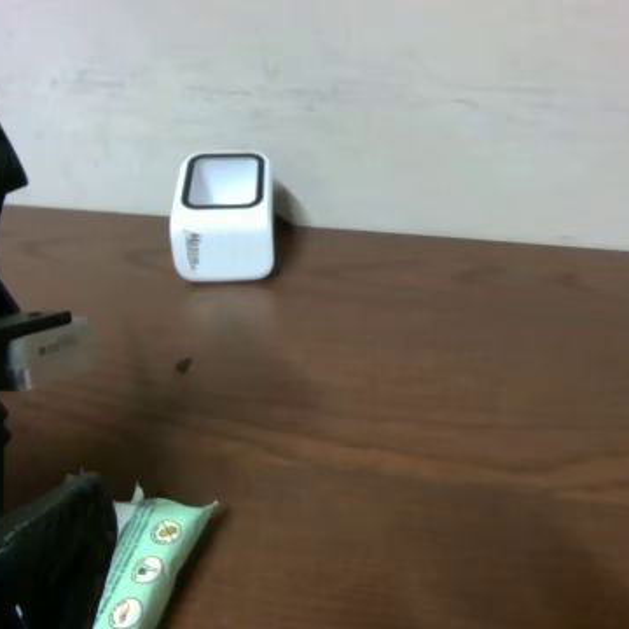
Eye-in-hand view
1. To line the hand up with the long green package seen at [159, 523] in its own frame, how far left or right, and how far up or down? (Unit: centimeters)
left by 10.4 centimetres, down by 12.1 centimetres
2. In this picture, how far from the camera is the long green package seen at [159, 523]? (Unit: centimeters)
about 25.4 centimetres
